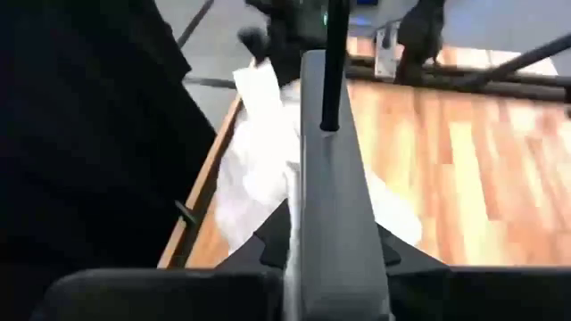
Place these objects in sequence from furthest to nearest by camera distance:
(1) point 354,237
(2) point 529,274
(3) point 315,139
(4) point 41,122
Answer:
1. (4) point 41,122
2. (3) point 315,139
3. (1) point 354,237
4. (2) point 529,274

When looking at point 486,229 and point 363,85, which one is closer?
point 486,229

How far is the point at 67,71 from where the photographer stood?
31.7 centimetres

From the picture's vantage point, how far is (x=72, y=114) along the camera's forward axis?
0.332 m

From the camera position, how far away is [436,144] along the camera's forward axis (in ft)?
1.942

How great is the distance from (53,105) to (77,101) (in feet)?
0.083

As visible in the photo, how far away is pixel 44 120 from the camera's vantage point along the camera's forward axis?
12.08 inches

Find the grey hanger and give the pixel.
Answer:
[335, 259]

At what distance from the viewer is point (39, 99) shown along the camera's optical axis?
29.9 cm

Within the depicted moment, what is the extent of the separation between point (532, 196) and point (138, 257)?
687mm

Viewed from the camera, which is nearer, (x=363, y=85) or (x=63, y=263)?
(x=63, y=263)

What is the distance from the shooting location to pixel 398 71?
0.667 meters

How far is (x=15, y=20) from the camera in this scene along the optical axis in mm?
269

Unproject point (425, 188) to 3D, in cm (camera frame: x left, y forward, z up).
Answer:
(-25.6, 53.7, -4.9)

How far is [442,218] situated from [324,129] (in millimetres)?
498

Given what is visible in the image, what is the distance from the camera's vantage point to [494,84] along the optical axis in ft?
2.096

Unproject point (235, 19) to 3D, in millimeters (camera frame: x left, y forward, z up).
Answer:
(434, 2407, 1201)

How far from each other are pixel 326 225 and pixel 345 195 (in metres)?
0.011
